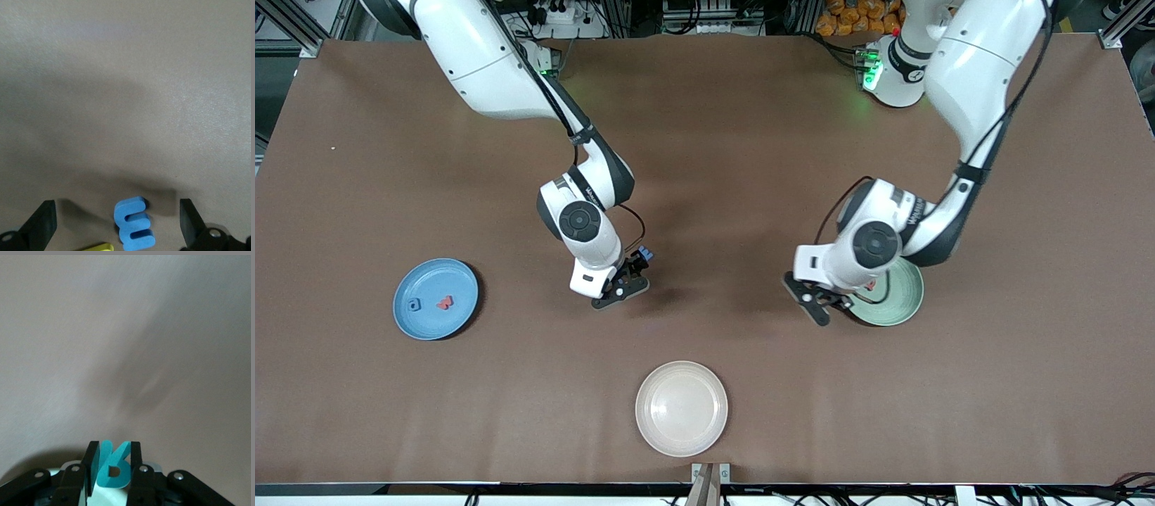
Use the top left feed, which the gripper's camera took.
Measured at the fingertips, my distance to the blue letter at pixel (134, 223) is 2 cm.
